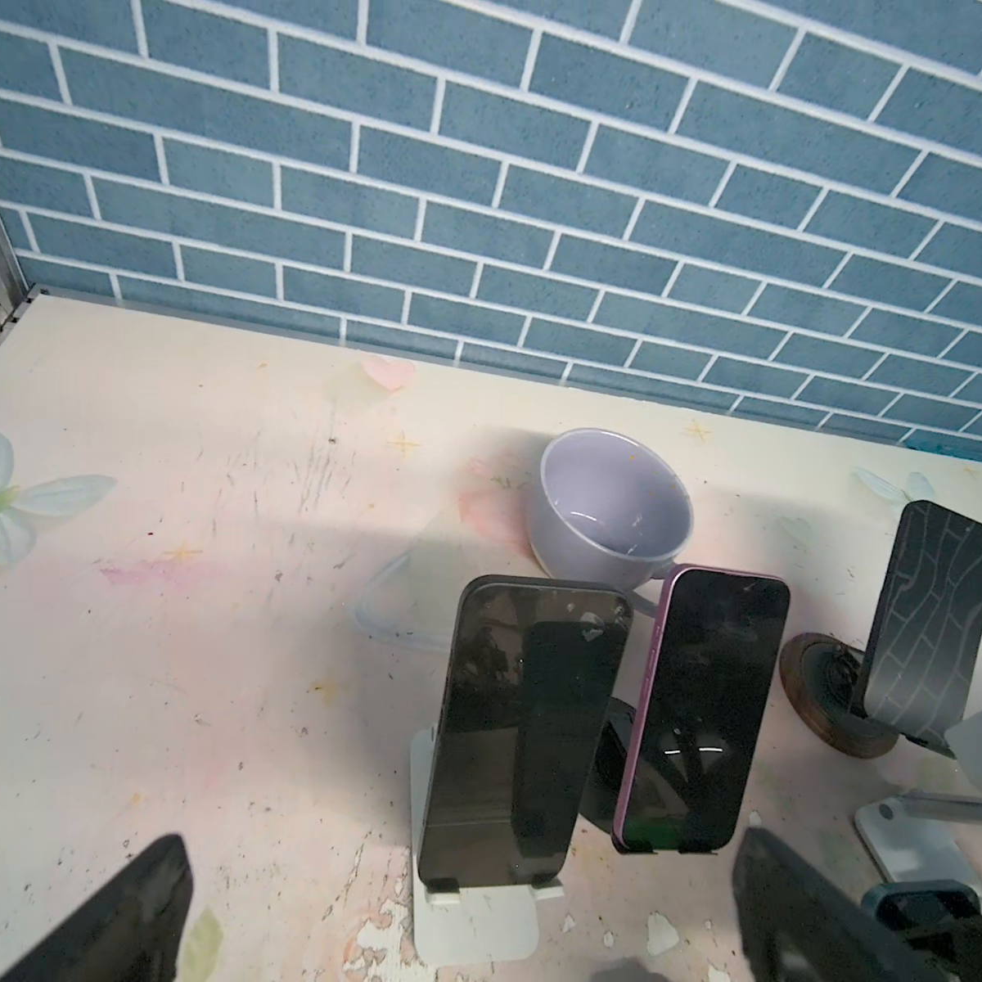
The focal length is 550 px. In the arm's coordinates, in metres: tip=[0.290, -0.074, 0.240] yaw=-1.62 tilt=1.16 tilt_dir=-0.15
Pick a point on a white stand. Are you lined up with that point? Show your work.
White stand: pixel (475, 925)
Going straight down, the gripper lands at: (338, 966)
Gap right in the picture ~ 0.068 m
Gap up in the picture ~ 0.016 m
Picture right, in the arm's axes = (cos(yaw), sin(yaw)) = (cos(-1.62), sin(-1.62)) = (-0.049, -0.999)
Picture up, in the arm's axes = (-sin(yaw), cos(yaw)) = (0.999, -0.049)
Move = gap right * picture right + gap up * picture up = 0.068 * (-0.049, -0.999) + 0.016 * (0.999, -0.049) = (0.013, -0.069) m
Goal = tip + move = (0.290, -0.074) + (0.013, -0.069) = (0.303, -0.143) m
Length of the move = sqrt(0.013**2 + (-0.069)**2) = 0.070 m
Lined up (within 0.02 m)? 0.070 >= 0.02, so no
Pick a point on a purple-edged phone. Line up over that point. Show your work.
Purple-edged phone: pixel (721, 608)
Going straight down, the gripper lands at: (338, 966)
Gap right in the picture ~ 0.164 m
Gap up in the picture ~ 0.129 m
Picture right, in the arm's axes = (cos(yaw), sin(yaw)) = (cos(-1.62), sin(-1.62)) = (-0.049, -0.999)
Picture up, in the arm's axes = (-sin(yaw), cos(yaw)) = (0.999, -0.049)
Move = gap right * picture right + gap up * picture up = 0.164 * (-0.049, -0.999) + 0.129 * (0.999, -0.049) = (0.121, -0.170) m
Goal = tip + move = (0.290, -0.074) + (0.121, -0.170) = (0.411, -0.244) m
Length of the move = sqrt(0.121**2 + (-0.170)**2) = 0.209 m
Lined up before moving (within 0.02 m)? 0.209 >= 0.02, so no
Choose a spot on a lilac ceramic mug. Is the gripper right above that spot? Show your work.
Lilac ceramic mug: pixel (606, 502)
Going straight down, the gripper lands at: (338, 966)
Gap right in the picture ~ 0.178 m
Gap up in the picture ~ 0.286 m
Picture right, in the arm's axes = (cos(yaw), sin(yaw)) = (cos(-1.62), sin(-1.62)) = (-0.049, -0.999)
Picture up, in the arm's axes = (-sin(yaw), cos(yaw)) = (0.999, -0.049)
Move = gap right * picture right + gap up * picture up = 0.178 * (-0.049, -0.999) + 0.286 * (0.999, -0.049) = (0.277, -0.192) m
Goal = tip + move = (0.290, -0.074) + (0.277, -0.192) = (0.567, -0.266) m
Length of the move = sqrt(0.277**2 + (-0.192)**2) = 0.337 m
Lined up (within 0.02 m)? 0.337 >= 0.02, so no
